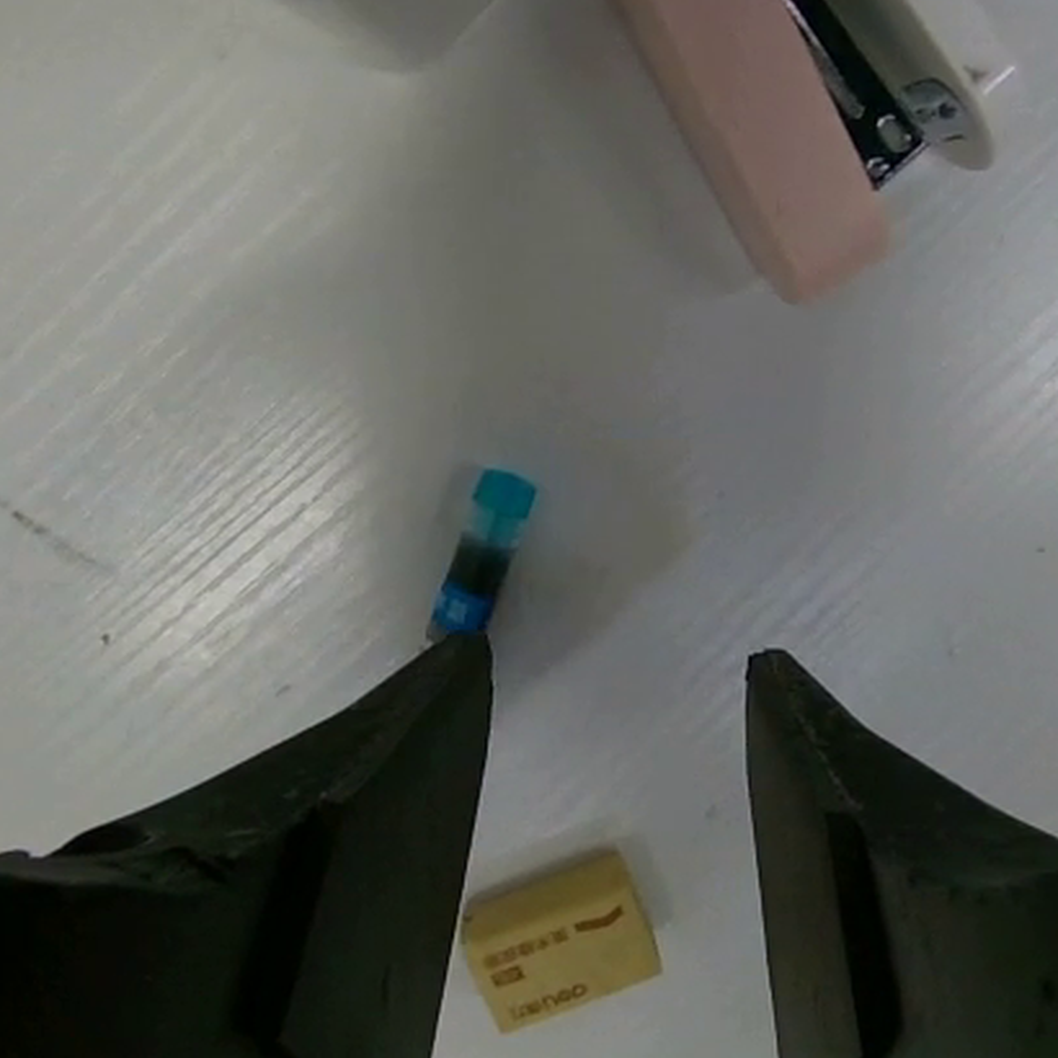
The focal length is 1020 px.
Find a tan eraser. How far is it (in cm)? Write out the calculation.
Location: (563, 935)
Edge pixels: (469, 973), (640, 907)
Size in pixels = √((640 - 469)² + (973 - 907)²) = 183 px
Actual size ≈ 3.3 cm
Distance from the camera = focal length · actual size / size in pixels = 1020 · 3.3 / 183 = 18.4 cm
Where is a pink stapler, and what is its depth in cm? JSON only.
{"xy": [762, 114], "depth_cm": 13.6}
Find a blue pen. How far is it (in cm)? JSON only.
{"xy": [481, 550], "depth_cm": 16.7}
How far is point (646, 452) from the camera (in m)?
0.171
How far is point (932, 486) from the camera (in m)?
0.180
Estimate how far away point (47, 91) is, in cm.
14.3
